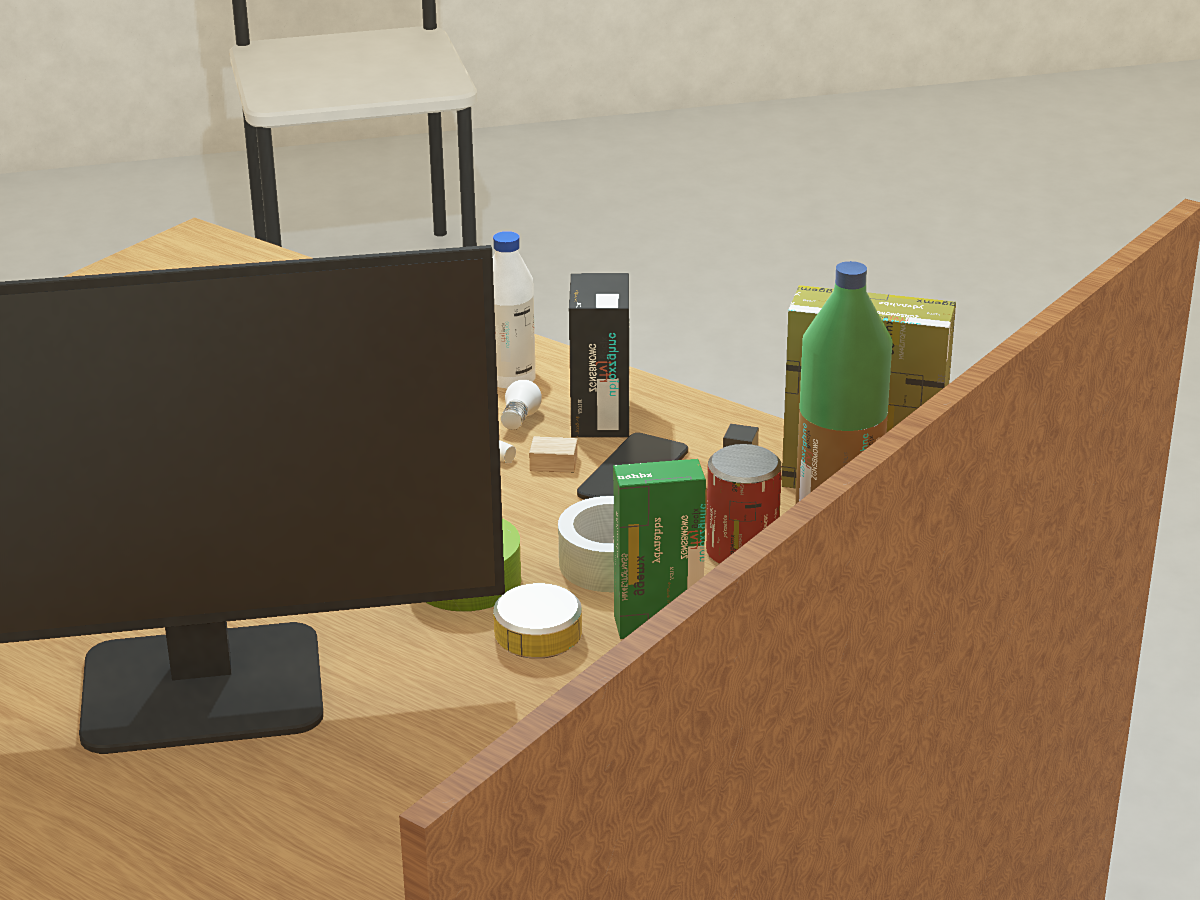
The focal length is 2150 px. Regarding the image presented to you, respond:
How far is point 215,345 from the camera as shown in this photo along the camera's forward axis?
183.4 centimetres

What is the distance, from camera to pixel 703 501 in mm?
2011

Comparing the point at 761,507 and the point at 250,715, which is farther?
the point at 761,507

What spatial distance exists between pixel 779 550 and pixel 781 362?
101.93 inches

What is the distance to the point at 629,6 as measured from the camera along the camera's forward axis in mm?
5086

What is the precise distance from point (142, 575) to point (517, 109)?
3.352 meters

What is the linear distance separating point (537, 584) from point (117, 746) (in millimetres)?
431

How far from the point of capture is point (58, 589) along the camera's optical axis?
1.928 m

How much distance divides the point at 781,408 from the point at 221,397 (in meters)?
2.183

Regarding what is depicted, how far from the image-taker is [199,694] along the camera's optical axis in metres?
1.989

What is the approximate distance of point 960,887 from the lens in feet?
6.740

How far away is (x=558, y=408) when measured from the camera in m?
2.476

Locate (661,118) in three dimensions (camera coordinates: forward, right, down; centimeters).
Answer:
(519.2, 14.9, -80.1)

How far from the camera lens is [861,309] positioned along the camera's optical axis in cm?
207.4

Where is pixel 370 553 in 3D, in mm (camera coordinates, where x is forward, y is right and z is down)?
(1962, -210, 95)

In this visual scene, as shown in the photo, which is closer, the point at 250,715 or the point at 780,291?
the point at 250,715

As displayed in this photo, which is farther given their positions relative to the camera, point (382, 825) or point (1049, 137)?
point (1049, 137)
